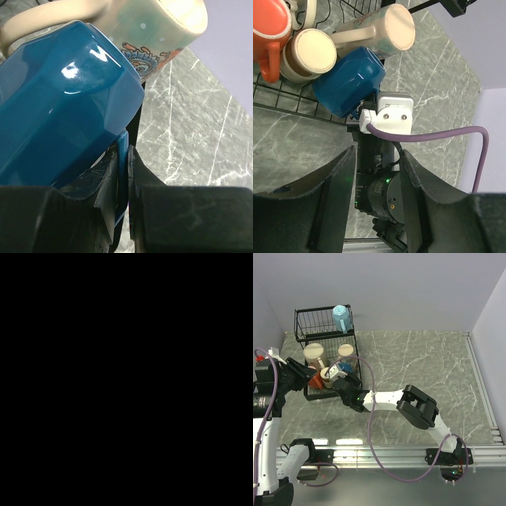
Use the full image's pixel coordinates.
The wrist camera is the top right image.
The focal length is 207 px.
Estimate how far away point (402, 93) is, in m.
0.24
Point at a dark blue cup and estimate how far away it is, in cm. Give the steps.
Location: (350, 81)
Edge pixels: (327, 108), (377, 58)
Apparent size = √((377 - 327)² + (108 - 58)²) = 71 px
Real size ≈ 11.7 cm
Depth = focal length × real size / apparent size = 207 × 11.7 / 71 = 34.1 cm
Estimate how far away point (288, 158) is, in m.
0.39
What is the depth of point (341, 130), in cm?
46.3
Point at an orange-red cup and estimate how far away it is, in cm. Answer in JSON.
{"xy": [254, 24], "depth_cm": 23.1}
